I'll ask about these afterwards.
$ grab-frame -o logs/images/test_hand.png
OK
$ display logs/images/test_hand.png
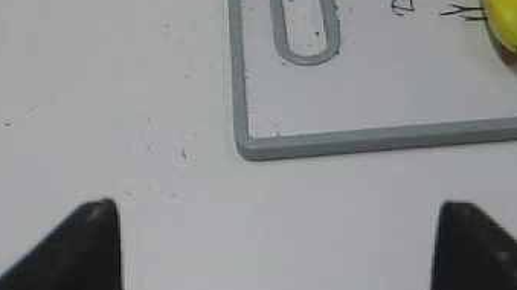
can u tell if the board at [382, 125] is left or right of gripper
That's right.
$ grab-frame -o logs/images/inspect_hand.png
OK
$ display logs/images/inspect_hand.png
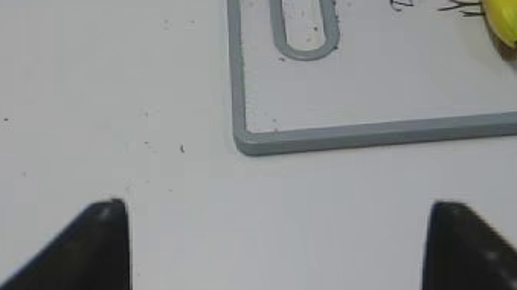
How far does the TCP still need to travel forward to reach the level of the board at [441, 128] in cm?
Close to 26.6 centimeters.
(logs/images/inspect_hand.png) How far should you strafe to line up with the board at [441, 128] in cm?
Something like 9.3 centimeters to the right.
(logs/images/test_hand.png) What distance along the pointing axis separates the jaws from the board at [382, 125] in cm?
The board at [382, 125]: 27.1 centimeters.
